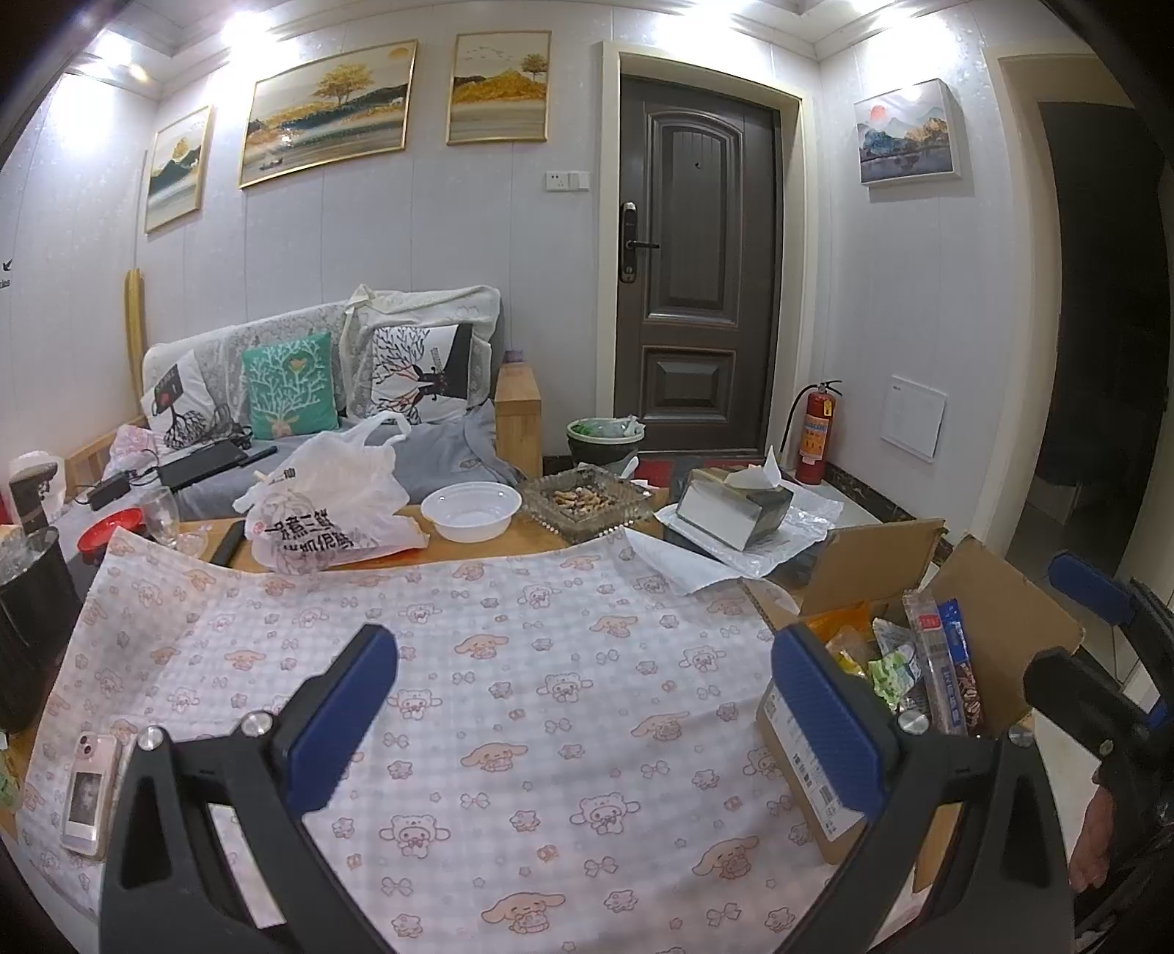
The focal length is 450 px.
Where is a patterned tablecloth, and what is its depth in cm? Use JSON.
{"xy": [514, 661], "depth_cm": 40.3}
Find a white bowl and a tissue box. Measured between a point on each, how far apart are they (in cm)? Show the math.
White bowl: pixel (470, 511), depth ≈ 63.7 cm
Tissue box: pixel (734, 507), depth ≈ 50.1 cm
Difference in the image plane ≈ 33.9 cm
Depth difference = 63.7 - 50.1 = 13.6 cm
Total distance = √(difference in the image plane² + depth difference²) = √(33.9² + 13.6²) = 36.5 cm
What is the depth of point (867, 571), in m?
0.276
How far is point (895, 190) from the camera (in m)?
1.211
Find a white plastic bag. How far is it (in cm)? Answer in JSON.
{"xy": [331, 507], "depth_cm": 46.1}
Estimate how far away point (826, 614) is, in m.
0.287
